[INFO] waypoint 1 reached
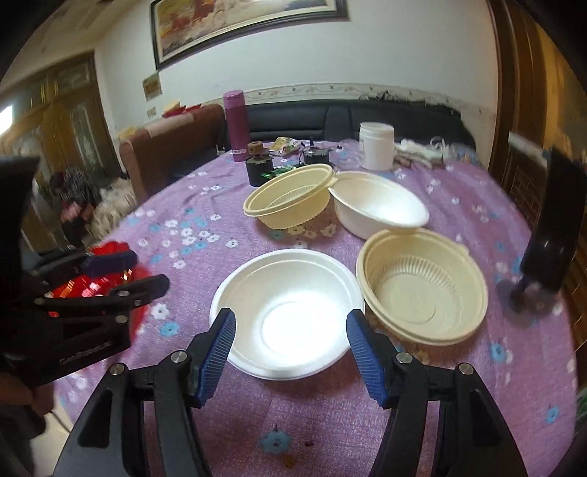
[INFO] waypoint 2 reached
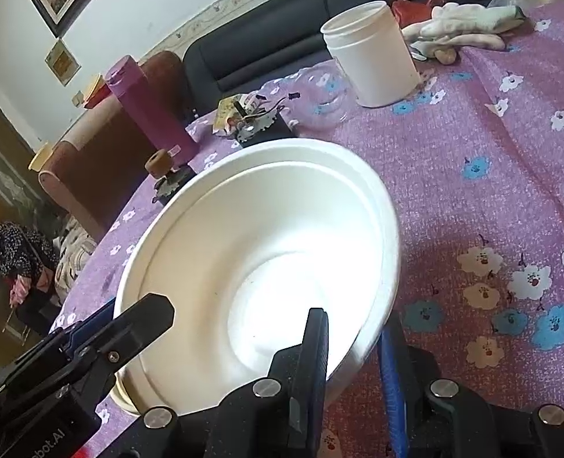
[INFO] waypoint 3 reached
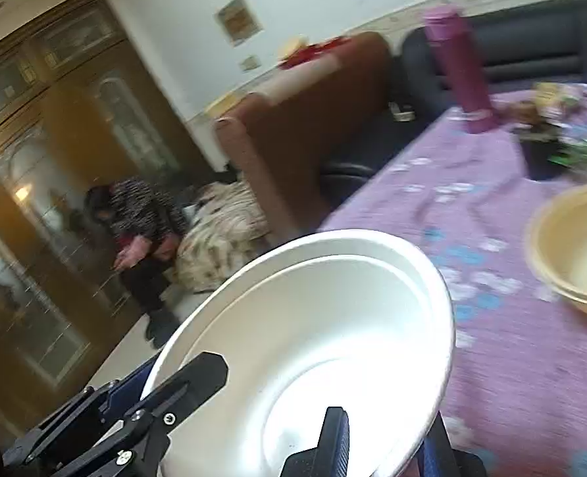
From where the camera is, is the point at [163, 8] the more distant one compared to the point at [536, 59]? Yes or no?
Yes.
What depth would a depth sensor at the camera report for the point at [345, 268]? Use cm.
18.6 cm.
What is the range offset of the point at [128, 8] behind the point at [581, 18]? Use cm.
189.3 cm.
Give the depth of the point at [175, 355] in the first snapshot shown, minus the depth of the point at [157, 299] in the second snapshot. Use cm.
-8.4 cm.
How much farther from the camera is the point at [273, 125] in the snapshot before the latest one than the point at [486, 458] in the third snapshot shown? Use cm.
18.1 cm.
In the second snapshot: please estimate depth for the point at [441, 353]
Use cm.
17.3 cm.
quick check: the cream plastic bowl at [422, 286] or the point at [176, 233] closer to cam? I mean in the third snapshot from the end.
The cream plastic bowl at [422, 286].
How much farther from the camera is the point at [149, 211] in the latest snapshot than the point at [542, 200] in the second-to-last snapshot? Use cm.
225.3 cm.
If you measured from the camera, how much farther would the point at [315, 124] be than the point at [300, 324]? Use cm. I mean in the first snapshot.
114.4 cm.
